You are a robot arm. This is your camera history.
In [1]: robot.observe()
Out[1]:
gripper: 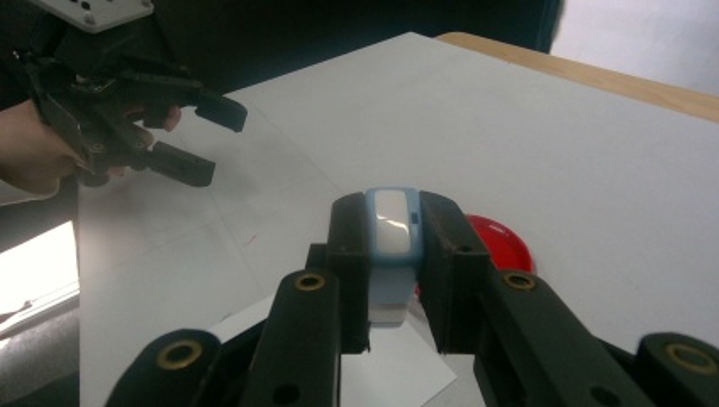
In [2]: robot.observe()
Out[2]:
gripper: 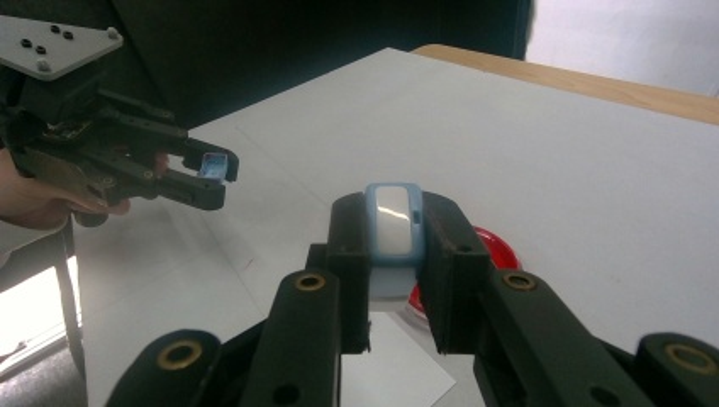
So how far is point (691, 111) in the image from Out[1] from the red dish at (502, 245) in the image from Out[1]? 30.4 cm
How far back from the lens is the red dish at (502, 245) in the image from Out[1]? 22.6 cm
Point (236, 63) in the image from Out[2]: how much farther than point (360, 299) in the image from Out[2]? 101.6 cm
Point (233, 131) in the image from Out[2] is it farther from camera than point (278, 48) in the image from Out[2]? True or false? false
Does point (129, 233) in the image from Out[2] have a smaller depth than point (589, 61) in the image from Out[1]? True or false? true
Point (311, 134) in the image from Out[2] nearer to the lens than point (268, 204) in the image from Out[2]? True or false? false
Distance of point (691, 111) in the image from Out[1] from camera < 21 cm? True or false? false
